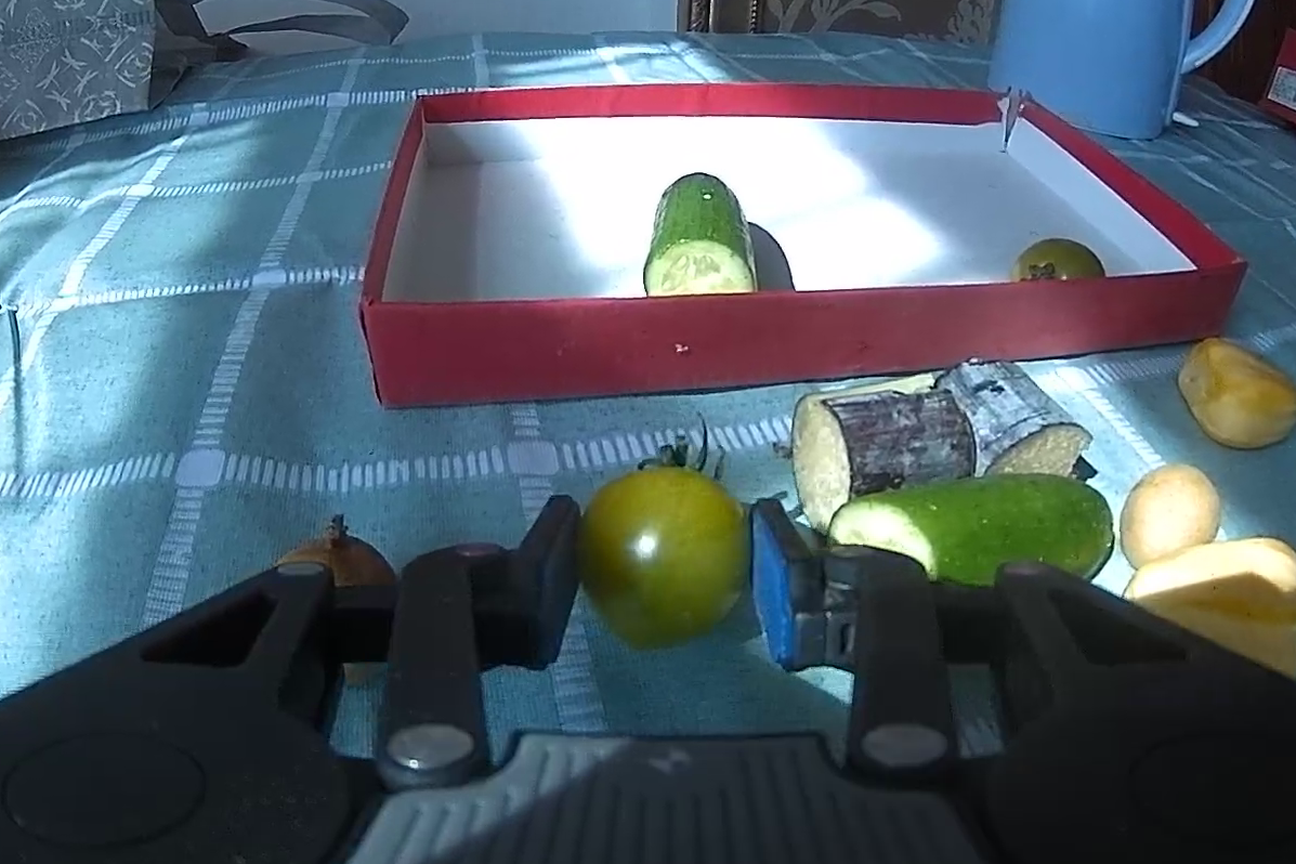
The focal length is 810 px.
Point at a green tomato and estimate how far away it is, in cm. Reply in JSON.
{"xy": [659, 554], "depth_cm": 13.3}
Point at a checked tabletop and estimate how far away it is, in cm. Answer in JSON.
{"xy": [154, 411], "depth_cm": 19.9}
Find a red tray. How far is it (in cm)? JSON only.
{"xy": [803, 341], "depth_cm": 22.5}
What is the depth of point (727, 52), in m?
0.601
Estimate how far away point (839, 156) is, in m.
0.389
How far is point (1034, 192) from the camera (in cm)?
37.5
